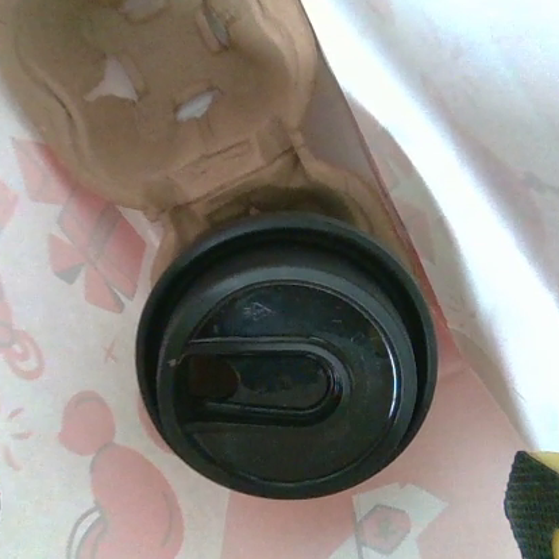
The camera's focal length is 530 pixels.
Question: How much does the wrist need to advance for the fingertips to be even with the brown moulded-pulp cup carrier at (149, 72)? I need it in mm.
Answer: 158

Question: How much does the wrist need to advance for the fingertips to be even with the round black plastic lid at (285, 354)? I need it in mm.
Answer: 49

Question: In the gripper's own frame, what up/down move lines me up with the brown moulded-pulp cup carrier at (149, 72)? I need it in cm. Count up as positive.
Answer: 5.5

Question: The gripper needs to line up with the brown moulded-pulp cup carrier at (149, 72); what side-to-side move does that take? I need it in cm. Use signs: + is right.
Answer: -4.0

